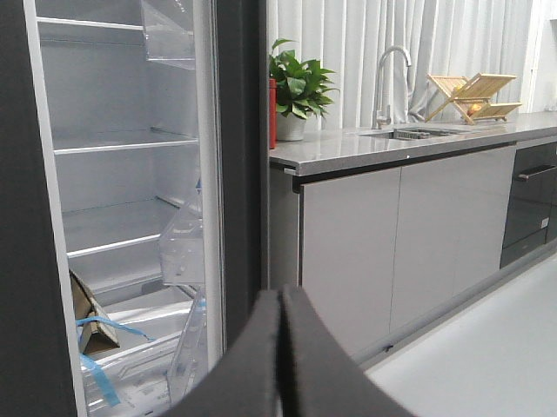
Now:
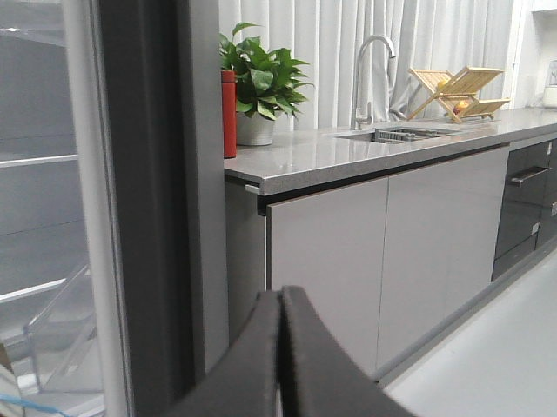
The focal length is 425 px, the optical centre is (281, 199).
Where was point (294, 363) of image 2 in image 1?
on the gripper
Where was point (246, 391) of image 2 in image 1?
on the gripper
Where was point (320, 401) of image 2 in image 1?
on the gripper
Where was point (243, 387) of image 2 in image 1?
on the gripper
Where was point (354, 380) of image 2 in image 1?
on the gripper
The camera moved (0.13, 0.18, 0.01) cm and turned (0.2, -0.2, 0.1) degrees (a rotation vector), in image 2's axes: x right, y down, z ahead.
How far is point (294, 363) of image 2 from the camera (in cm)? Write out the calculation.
Same point in image 1: it moves with the camera, so can't triangulate
Estimated depth ≈ 8.0 cm
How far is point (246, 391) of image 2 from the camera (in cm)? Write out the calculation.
Same point in image 1: it moves with the camera, so can't triangulate
Estimated depth ≈ 6.9 cm
